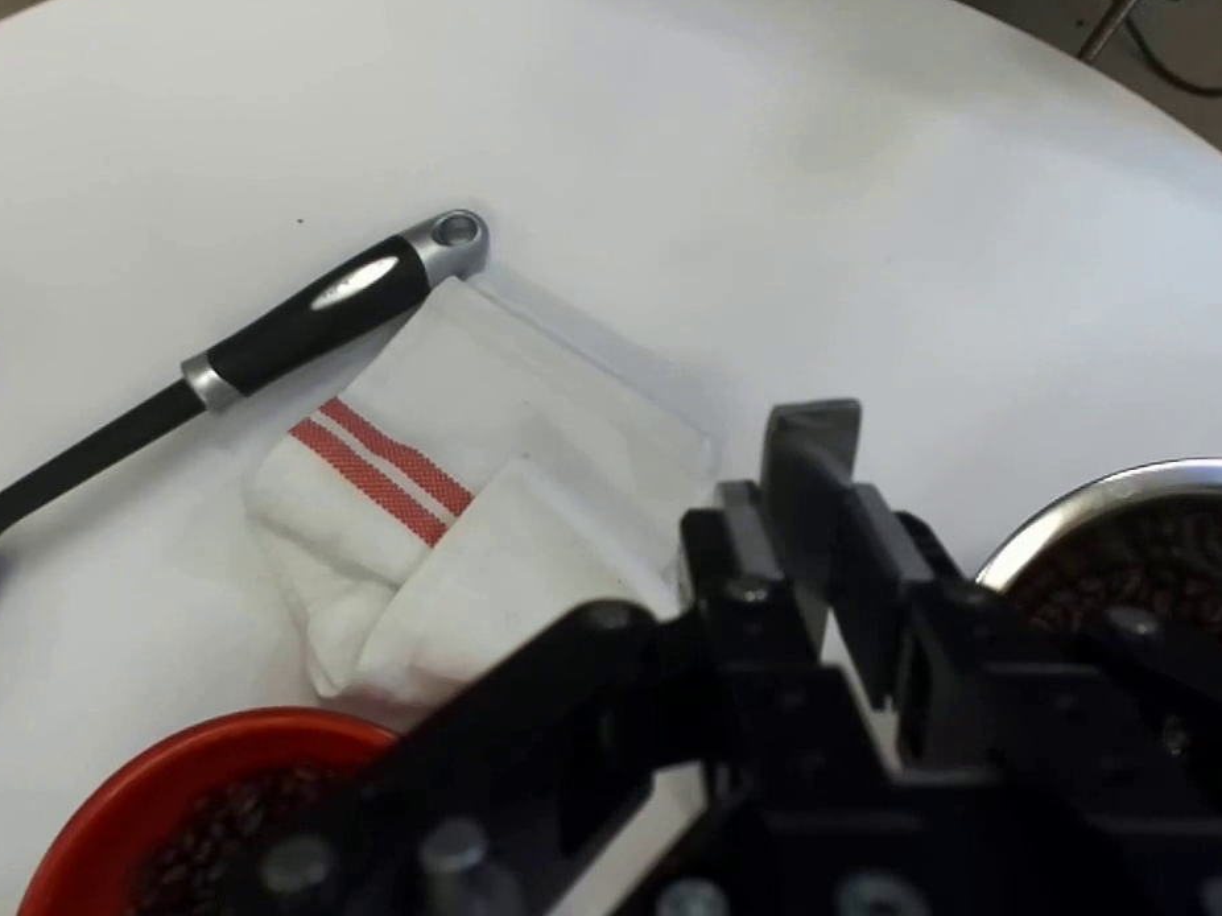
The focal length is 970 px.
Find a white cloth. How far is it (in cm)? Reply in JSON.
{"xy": [473, 495], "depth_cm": 34.6}
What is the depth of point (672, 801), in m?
0.341
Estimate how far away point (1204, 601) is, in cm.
34.7
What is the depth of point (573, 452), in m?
0.358
